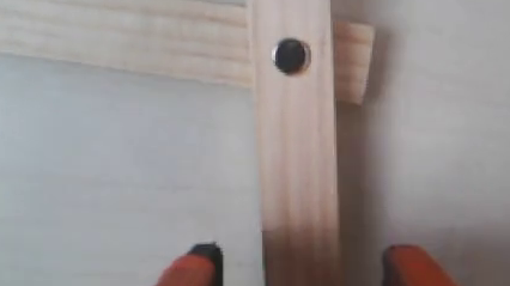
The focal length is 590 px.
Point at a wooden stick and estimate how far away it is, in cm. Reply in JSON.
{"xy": [289, 5], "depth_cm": 11.7}
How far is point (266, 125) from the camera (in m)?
0.12
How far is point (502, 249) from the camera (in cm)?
14.3
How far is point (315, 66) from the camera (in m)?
0.12
